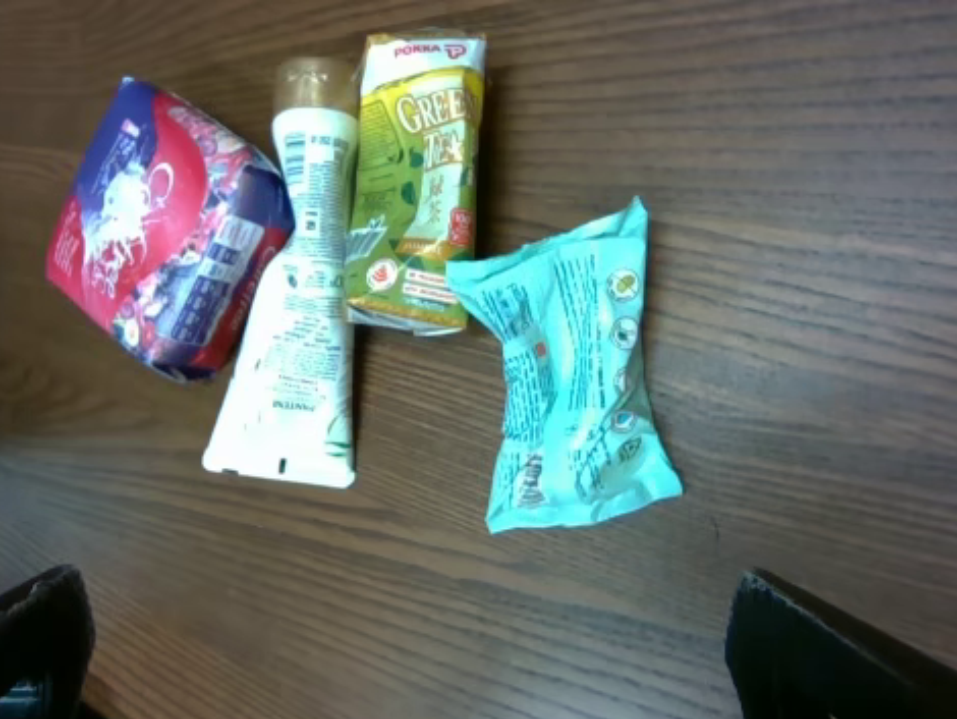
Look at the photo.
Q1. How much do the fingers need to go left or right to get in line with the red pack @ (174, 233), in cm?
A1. 12.1cm left.

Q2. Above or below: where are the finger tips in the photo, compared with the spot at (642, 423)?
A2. Below.

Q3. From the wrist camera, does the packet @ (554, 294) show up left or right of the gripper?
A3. Right.

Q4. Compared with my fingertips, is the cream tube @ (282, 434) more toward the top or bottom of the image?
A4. Top.

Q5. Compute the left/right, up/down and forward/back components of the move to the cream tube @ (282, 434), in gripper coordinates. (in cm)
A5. 6.4cm left, 10.0cm down and 21.6cm forward.

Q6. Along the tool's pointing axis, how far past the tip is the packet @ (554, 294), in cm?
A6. 17.9cm.

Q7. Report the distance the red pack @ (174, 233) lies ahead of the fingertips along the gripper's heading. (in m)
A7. 0.265m.

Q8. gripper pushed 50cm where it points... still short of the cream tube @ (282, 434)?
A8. No.

